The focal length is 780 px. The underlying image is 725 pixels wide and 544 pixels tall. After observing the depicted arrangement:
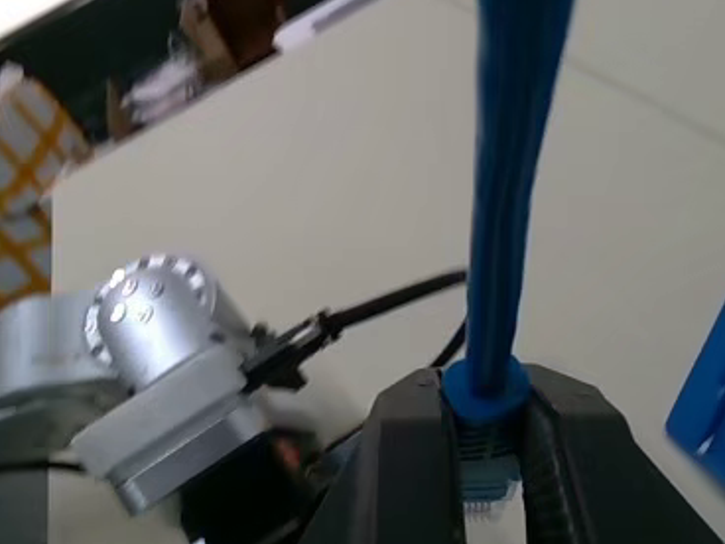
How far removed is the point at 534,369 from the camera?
0.301ft

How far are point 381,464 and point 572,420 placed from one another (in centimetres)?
2.0

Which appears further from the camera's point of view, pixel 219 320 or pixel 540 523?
pixel 219 320

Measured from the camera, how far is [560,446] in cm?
7.3

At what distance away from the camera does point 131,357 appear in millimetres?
253

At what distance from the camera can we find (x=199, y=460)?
0.209 m

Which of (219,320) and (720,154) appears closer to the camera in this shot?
(219,320)

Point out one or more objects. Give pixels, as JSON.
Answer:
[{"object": "blue cable", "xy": [519, 144]}]

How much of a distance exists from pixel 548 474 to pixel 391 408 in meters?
0.018

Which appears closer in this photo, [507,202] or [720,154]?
[507,202]

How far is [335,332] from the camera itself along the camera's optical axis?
0.918 feet

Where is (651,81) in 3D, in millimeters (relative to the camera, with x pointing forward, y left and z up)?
(441, -164, 108)

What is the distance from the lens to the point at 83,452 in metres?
0.221

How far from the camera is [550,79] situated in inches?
2.41

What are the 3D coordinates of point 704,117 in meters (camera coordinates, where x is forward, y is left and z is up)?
(0.399, -0.177, 0.080)

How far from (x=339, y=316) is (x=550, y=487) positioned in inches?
8.42

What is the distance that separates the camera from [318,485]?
24.6 cm

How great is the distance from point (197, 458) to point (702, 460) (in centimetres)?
14.2
